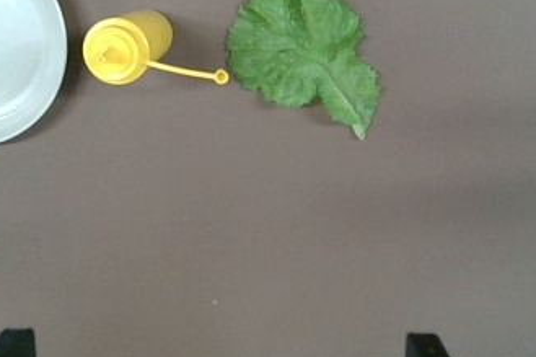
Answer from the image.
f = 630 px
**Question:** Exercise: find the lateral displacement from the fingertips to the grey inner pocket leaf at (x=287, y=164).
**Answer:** I can't see the grey inner pocket leaf here.

**Question:** Does this frame include the leaf?
**Answer:** yes

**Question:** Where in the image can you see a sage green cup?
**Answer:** I can't tell, because I don't see any sage green cup.

